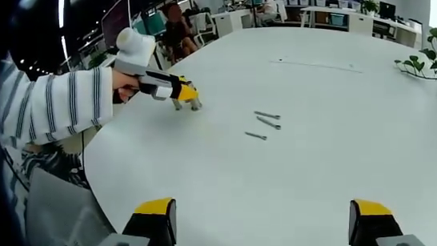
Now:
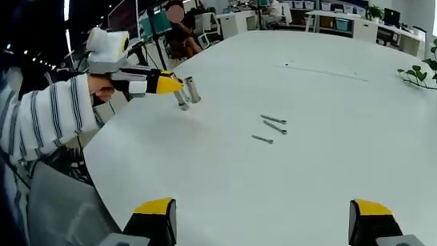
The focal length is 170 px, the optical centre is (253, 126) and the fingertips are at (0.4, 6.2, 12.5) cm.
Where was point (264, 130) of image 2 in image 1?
[257, 126]
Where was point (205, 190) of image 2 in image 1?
[200, 189]
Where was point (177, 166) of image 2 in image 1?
[173, 165]
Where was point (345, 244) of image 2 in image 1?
[345, 244]
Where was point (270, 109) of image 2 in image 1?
[264, 105]
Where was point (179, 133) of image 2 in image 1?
[175, 133]
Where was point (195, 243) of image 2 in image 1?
[195, 242]
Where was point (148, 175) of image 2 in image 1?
[145, 177]
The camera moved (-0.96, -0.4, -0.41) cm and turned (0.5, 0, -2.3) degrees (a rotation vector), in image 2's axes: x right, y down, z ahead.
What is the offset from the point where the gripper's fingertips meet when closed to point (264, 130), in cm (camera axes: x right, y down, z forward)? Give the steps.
Match in image 1: (257, 126)
Lens distortion: small
With the camera's turn undone = (257, 126) rotated by (-0.5, 0, 2.3) degrees = (257, 128)
Parallax in x = 257 - 264 = -7 px, too small to triangulate
Depth ≈ 30.4 cm
Right of the camera = (x - centre x) × depth / focal length = (264 - 253) × 30.4 / 170 = 2.0 cm
Down from the camera = (y - centre y) × depth / focal length = (130 - 126) × 30.4 / 170 = 0.7 cm
Offset = (right, down, depth) - fingertips = (2.0, 0.7, 30.4) - (0.4, 6.2, 12.5) = (1.6, -5.5, 17.9) cm
Is that point where the fingertips would close? no
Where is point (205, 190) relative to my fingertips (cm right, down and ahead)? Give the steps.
Match in image 1: (200, 189)
Lens distortion: small
With the camera's turn undone = (200, 189) rotated by (-0.5, 0, 2.3) degrees = (197, 189)
Parallax in x = 197 - 205 = -8 px, too small to triangulate
Depth ≈ 22.7 cm
Right of the camera ≈ -7.1 cm
Down from the camera ≈ 9.2 cm
Offset = (right, down, depth) - fingertips = (-7.1, 9.2, 22.7) - (0.4, 6.2, 12.5) = (-7.5, 3.0, 10.2) cm
Is that point where the fingertips would close? no
